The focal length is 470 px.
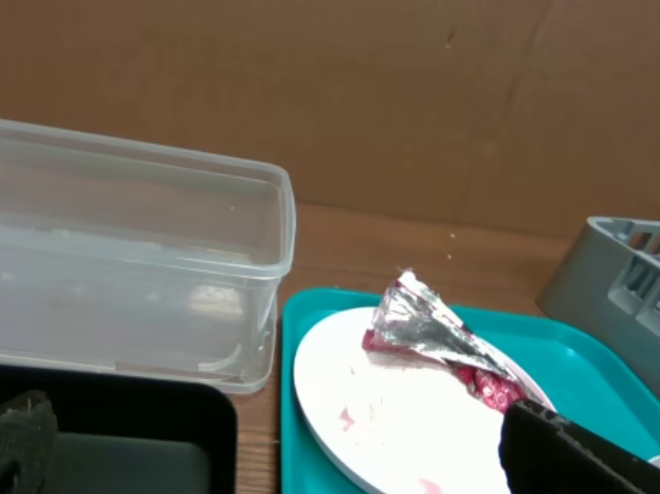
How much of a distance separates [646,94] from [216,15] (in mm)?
537

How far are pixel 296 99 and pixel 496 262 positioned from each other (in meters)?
0.31

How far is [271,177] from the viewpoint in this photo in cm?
39.9

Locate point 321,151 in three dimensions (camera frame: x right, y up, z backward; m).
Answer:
(-0.013, 0.120, -0.595)

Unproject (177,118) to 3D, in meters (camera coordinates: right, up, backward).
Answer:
(-0.183, 0.154, -0.544)

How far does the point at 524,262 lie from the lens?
0.61 meters

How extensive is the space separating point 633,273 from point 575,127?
267 mm

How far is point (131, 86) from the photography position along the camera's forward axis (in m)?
0.52

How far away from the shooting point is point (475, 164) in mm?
638

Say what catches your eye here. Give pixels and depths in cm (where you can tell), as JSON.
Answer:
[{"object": "clear tub", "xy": [48, 239]}, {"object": "black tray", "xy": [137, 438], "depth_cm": 26.0}]

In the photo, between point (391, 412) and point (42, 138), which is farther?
point (42, 138)

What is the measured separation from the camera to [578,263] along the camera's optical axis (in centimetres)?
48.7

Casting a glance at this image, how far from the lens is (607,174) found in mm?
679

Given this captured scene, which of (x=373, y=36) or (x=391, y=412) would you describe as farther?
(x=373, y=36)

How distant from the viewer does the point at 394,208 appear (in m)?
0.65

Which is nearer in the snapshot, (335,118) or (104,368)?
(104,368)

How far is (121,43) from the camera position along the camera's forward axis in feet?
1.62

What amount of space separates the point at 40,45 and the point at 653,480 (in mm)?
603
